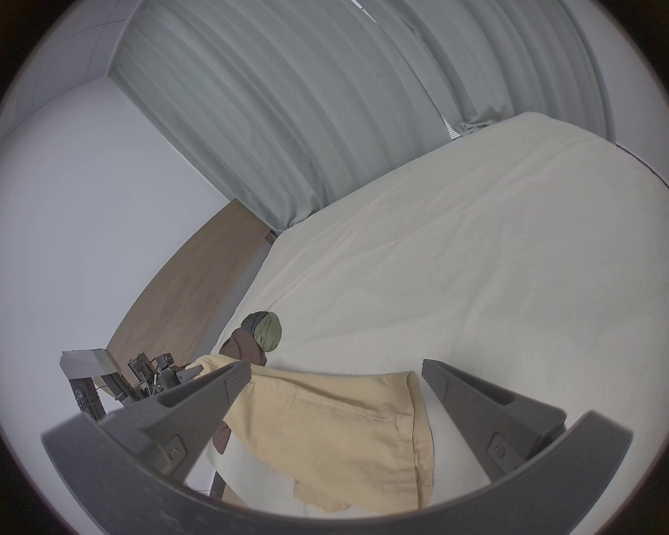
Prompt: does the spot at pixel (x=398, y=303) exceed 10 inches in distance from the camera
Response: Yes.

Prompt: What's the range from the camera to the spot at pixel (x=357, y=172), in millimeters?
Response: Around 1080 millimeters.

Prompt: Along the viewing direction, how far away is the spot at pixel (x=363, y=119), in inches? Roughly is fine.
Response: Looks like 33 inches.

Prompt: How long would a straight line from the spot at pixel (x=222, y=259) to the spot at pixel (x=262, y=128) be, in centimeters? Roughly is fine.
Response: Around 87 centimeters.

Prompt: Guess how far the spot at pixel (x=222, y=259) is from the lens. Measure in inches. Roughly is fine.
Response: It's roughly 43 inches from the lens.

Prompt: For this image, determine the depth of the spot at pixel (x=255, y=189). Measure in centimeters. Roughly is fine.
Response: Looks like 126 centimeters.

